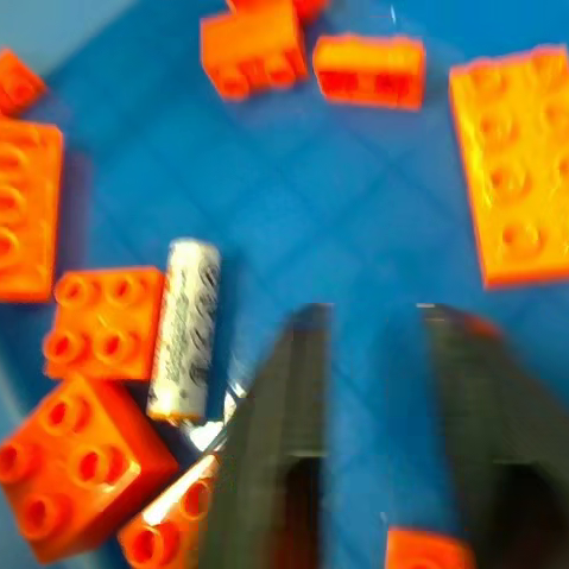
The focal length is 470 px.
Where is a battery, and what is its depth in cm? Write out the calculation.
Position in the image: (176, 402)
Opposite edges: (173, 423), (199, 242)
Span in the image = sqrt((199 - 173)^2 + (423 - 242)^2) = 183 px
True span ≈ 5.1 cm
Depth = focal length * true span / span in the image = 470 * 5.1 / 183 = 13.1 cm
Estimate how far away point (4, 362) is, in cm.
14.6
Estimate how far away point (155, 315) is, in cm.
13.2
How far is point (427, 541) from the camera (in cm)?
9.9
